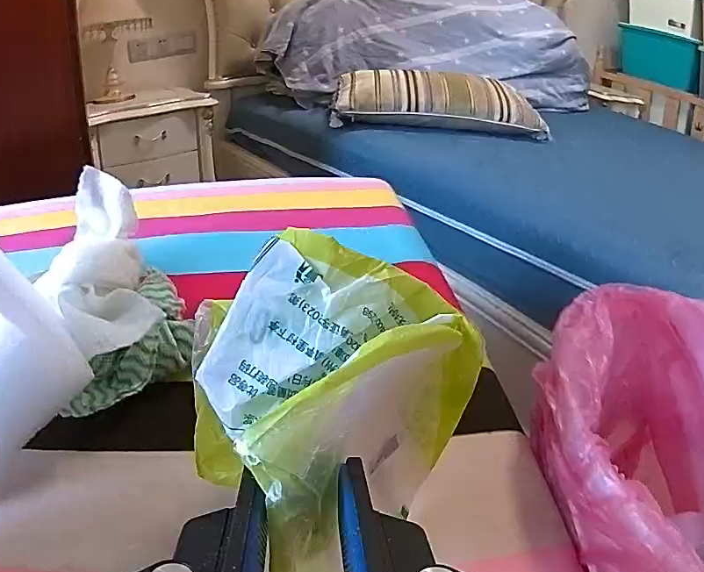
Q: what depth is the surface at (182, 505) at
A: 0.2 m
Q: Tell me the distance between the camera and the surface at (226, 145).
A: 1.9 m
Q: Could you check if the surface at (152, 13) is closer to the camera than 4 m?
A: yes
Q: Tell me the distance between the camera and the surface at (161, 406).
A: 0.2 m
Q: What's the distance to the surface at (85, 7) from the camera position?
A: 1.5 m
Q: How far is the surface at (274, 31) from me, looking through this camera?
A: 1.6 m
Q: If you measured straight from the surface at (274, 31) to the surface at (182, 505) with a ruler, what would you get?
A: 1.7 m
